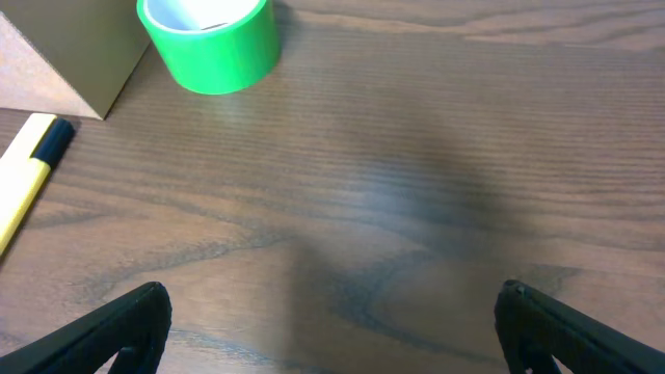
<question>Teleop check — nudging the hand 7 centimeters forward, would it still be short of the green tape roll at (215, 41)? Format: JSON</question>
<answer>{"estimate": true}</answer>
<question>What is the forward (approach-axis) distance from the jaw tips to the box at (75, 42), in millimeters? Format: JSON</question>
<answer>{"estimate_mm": 149}</answer>
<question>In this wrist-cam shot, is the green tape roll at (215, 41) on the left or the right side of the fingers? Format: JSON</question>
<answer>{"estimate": "left"}</answer>
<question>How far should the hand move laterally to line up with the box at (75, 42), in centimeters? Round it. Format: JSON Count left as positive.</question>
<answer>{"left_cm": 16}</answer>
